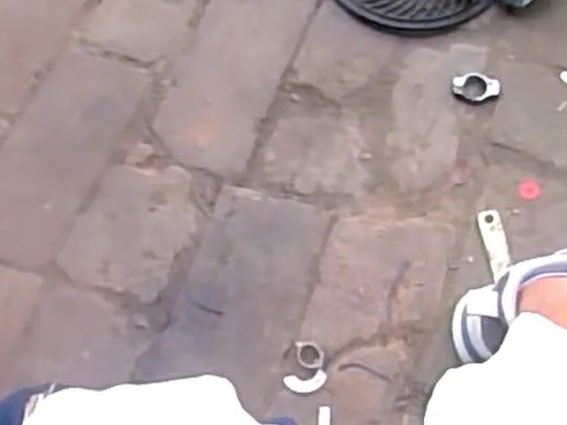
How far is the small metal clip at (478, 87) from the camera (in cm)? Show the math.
Opposite edges: (450, 89), (501, 89)
True size ≈ 5.0 cm
Size in pixels = 501 - 450 = 51 px
Focal length ≈ 860 px
Depth = focal length × true size / size in pixels = 860 × 5.0 / 51 = 84.3 cm
